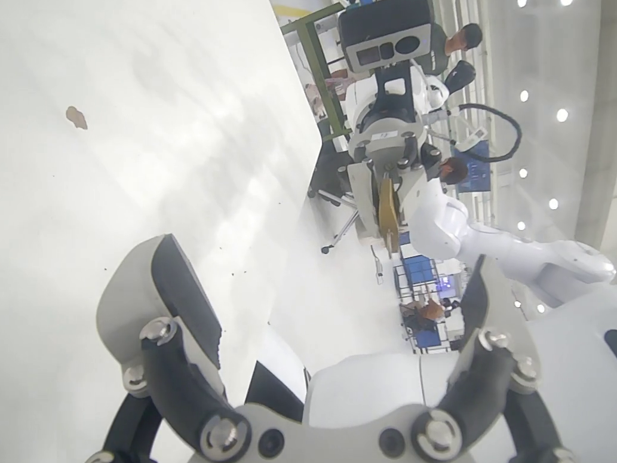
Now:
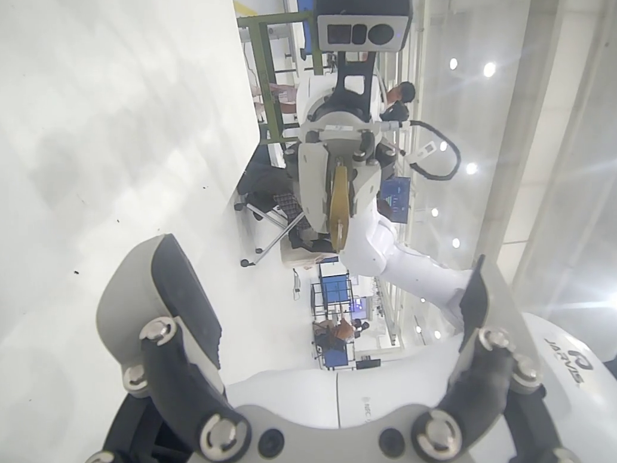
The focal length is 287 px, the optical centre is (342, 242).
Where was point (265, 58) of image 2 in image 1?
[317, 56]
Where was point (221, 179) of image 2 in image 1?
[293, 190]
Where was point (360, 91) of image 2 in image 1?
[401, 91]
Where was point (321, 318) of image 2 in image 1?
[407, 299]
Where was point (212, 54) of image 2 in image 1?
[268, 80]
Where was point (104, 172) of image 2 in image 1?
[204, 213]
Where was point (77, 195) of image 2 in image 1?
[190, 235]
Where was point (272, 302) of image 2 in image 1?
[358, 288]
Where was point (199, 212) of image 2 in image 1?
[279, 225]
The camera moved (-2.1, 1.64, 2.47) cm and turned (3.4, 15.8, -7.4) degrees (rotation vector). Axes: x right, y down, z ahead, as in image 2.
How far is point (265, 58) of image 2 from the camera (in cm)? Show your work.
Same point in image 1: (317, 56)
Lens distortion: small
Corrected for the turn = (317, 56) rotated by (-3.4, -15.8, 7.4) degrees = (260, 64)
Parallax in y = 64 - 58 = 6 px, too small to triangulate
Estimated depth ≈ 155.6 cm
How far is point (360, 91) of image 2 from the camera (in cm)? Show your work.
Same point in image 1: (401, 91)
Lens distortion: small
Corrected for the turn = (401, 91) rotated by (-3.4, -15.8, 7.4) degrees = (338, 119)
Parallax in y = 119 - 91 = 28 px
Pixels from centre = 119 - 242 = -123 px
Depth = (focal length * move down - pixels from centre * move ahead) / parallax = (287 * 1.64 - (-123) * 2.47) / 28 = (470.68 - (-303.81)) / 28 = 774.49 / 28 = 27.7 cm
